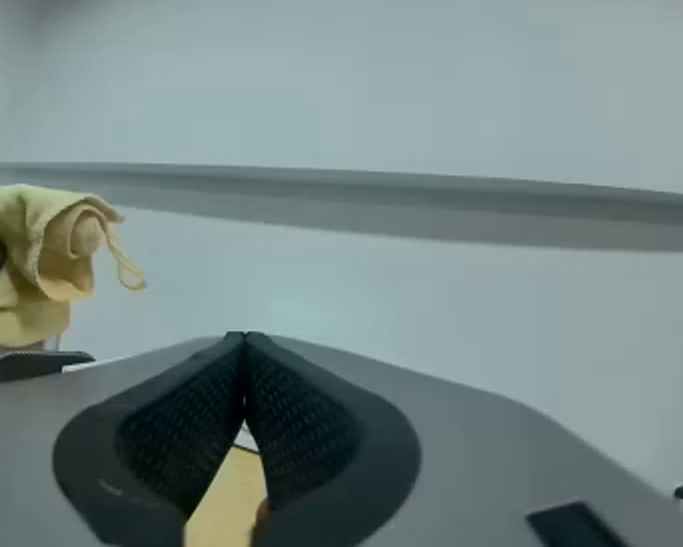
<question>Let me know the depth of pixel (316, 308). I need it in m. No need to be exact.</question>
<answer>About 0.99 metres from the camera.</answer>
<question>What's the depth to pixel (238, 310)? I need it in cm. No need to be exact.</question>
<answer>It's roughly 100 centimetres from the lens.</answer>
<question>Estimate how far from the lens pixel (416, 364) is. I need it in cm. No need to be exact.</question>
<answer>Approximately 97 centimetres.</answer>
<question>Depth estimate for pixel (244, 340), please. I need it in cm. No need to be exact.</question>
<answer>Estimated at 11 centimetres.</answer>
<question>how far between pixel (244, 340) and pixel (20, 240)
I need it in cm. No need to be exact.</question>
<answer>Approximately 14 centimetres.</answer>
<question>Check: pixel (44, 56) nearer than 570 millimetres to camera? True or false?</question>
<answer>false</answer>
